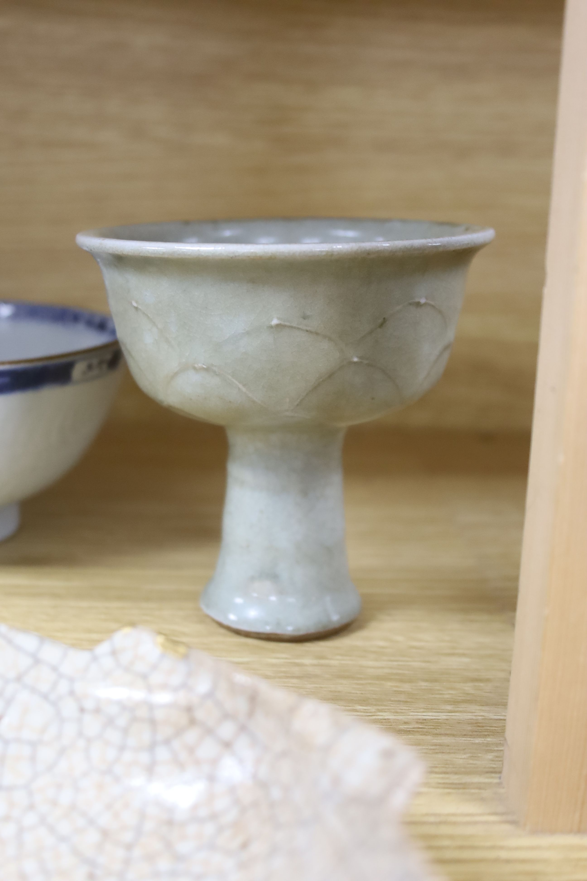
> Verify: the celadon glazed stem cup at 285,377 has smaller depth from the camera than the spot at 584,746.
a) No
b) Yes
a
> For this image, is the camera closer to the spot at 194,549 or not, when compared with the spot at 571,171?
a) Yes
b) No
b
> Is the separation between the spot at 372,533 and the camera under 10 inches?
a) No
b) Yes
a
